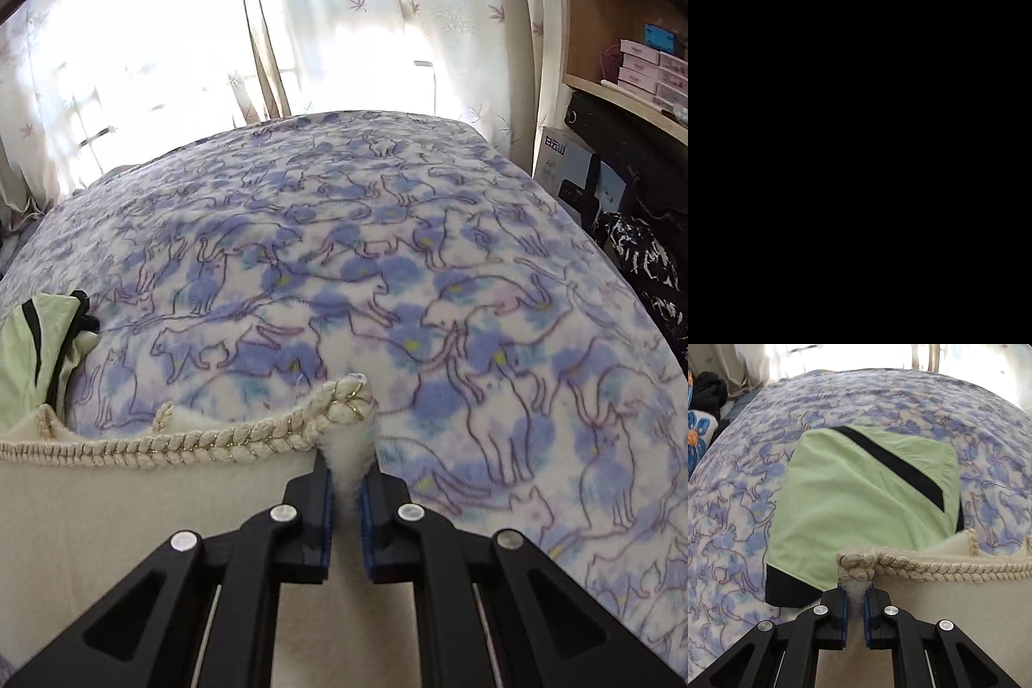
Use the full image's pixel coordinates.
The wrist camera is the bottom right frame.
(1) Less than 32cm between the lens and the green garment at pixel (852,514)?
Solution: Yes.
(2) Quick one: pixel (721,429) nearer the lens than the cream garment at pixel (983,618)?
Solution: No.
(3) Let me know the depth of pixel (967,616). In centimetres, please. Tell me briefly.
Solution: I'd say 11.5cm.
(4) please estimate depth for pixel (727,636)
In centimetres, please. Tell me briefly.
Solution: Around 17.5cm.
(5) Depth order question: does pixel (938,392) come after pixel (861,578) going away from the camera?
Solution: Yes.
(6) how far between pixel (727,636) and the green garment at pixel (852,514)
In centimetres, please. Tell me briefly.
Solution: It's about 28.3cm.
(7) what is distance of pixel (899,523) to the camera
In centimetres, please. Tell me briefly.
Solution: It's 21.6cm away.
